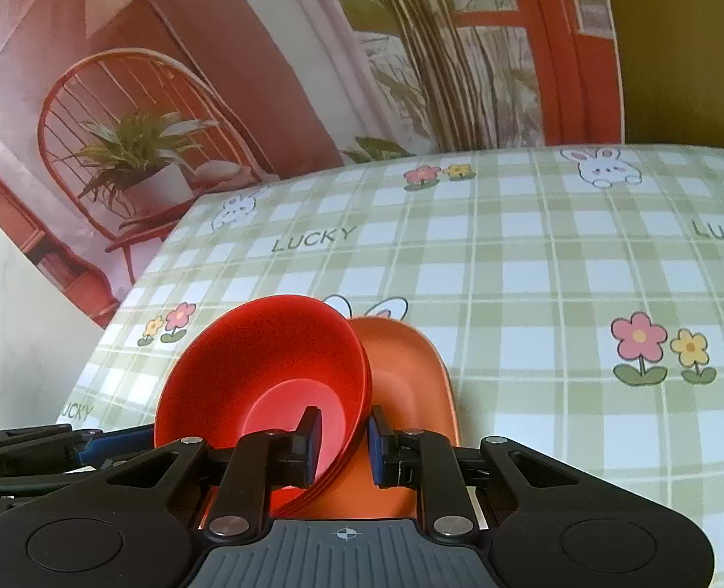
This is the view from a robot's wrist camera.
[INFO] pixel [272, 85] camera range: 17.2 inches
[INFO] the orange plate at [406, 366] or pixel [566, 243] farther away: Pixel [566, 243]
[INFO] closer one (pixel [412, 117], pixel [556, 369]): Pixel [556, 369]
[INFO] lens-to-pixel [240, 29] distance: 14.4 inches
